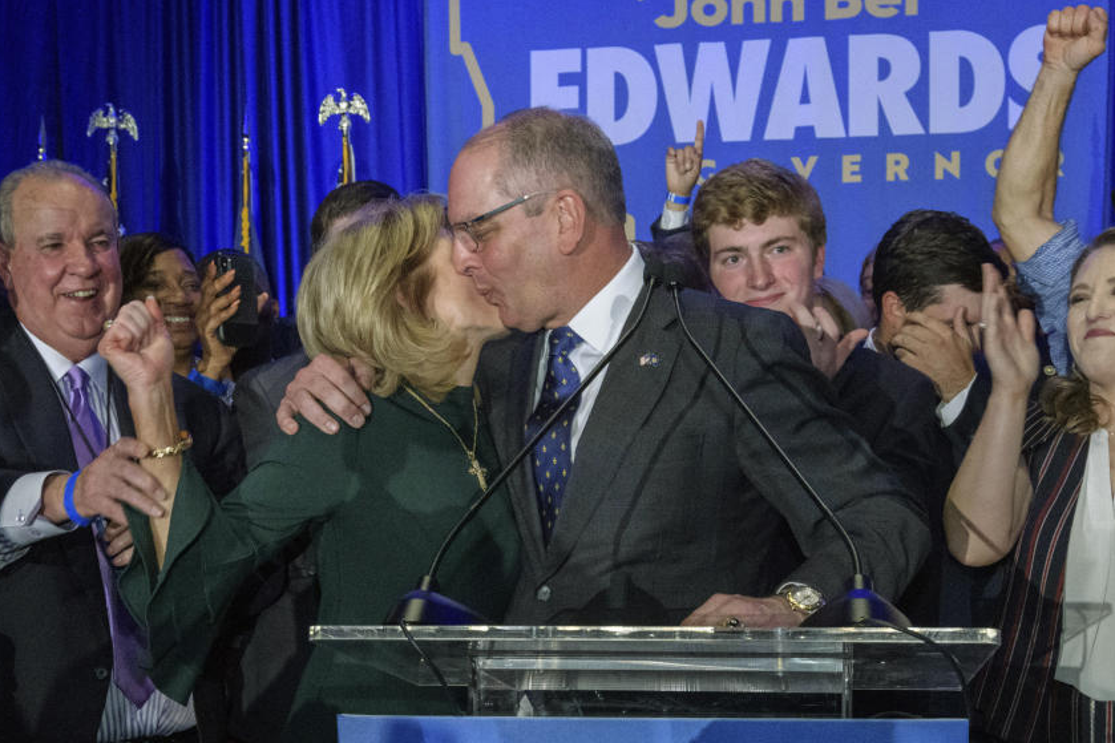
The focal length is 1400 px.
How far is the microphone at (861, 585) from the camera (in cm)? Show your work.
Opposite edges: (667, 288), (879, 625)
Real size across the line of sight ≈ 44.7 cm
Size in the image = sqrt((879 - 667)^2 + (625 - 288)^2) = 398 px
Distance from the camera = focal length * real size / size in the image = 1400 * 44.7 / 398 = 157.2 cm
